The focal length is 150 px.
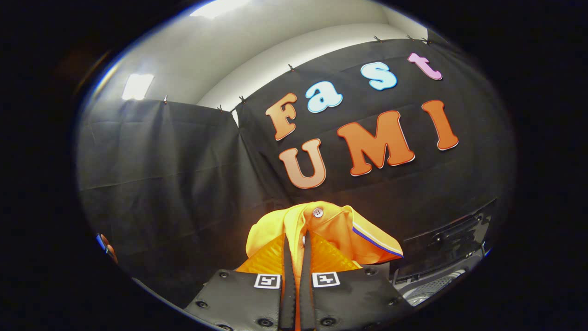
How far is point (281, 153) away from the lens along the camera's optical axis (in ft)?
3.29

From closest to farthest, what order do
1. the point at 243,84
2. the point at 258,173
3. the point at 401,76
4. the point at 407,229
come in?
the point at 401,76 < the point at 407,229 < the point at 258,173 < the point at 243,84

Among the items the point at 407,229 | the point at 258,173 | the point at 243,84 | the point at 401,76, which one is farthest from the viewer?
the point at 243,84

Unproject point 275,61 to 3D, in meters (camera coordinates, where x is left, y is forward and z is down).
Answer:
(0.182, 1.094, -1.150)

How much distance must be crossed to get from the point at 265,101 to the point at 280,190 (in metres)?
0.78

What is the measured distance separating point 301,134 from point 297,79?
489 mm

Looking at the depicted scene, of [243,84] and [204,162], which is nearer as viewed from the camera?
[204,162]

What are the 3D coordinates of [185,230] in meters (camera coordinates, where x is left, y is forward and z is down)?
(0.549, 0.530, 0.371)

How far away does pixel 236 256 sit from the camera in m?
0.68

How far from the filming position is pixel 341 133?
78.6 centimetres

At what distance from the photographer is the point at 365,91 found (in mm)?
681

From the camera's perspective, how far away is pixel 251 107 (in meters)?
1.12

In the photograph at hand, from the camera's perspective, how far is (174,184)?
22.32 inches

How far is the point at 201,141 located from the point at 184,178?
297 millimetres

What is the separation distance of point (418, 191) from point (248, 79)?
182.7 cm

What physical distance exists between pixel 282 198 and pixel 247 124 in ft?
2.35

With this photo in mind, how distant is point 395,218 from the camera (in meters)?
0.67

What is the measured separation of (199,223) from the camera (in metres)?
0.61

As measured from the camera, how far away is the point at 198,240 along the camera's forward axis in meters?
0.56

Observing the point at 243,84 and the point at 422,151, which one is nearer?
the point at 422,151

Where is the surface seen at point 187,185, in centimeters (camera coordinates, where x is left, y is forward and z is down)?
(55.9, 63.1, 11.9)

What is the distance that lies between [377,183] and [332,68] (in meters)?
0.87
